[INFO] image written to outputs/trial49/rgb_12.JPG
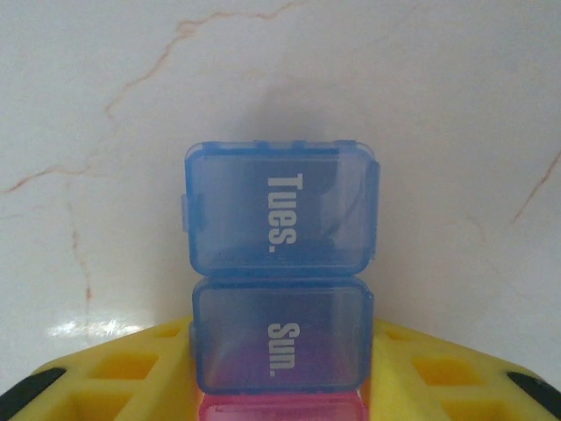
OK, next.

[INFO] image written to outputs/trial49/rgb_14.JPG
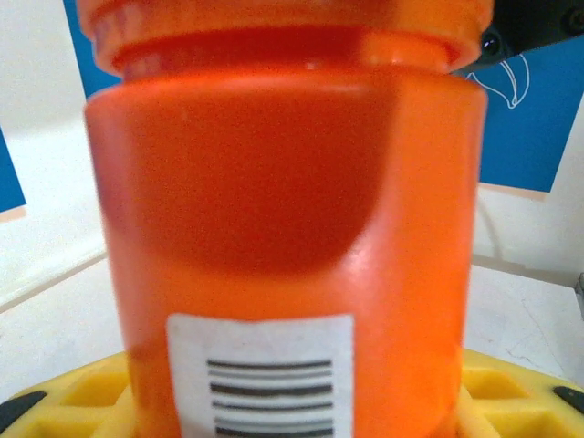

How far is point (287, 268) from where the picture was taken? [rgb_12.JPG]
Approx. 7.6 cm.
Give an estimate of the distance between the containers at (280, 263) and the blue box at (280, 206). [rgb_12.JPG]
Approx. 1.3 cm.
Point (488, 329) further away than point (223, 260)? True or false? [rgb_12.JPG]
True.
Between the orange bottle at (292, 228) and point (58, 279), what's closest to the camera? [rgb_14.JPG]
The orange bottle at (292, 228).
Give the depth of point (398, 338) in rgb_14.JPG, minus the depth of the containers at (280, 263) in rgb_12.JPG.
-2.6 cm.
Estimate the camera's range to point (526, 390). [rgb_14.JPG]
Approx. 6.2 cm.
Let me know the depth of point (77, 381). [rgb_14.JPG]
Approx. 6.7 cm.
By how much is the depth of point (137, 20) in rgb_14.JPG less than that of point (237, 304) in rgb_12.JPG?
3.0 cm.
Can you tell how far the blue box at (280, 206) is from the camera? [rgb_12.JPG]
Approx. 7.4 cm.
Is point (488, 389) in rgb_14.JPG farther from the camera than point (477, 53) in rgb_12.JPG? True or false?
False.
